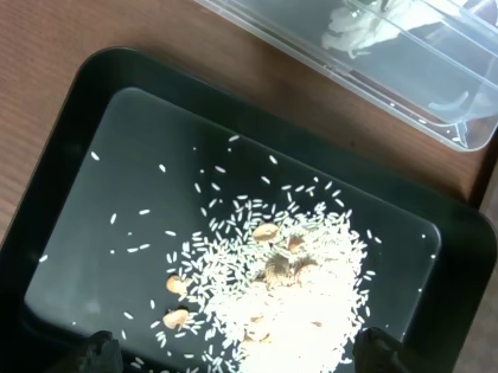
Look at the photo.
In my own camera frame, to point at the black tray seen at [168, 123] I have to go up.
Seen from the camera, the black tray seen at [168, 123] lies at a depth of 0.244 meters.
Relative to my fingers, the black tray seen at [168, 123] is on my left.
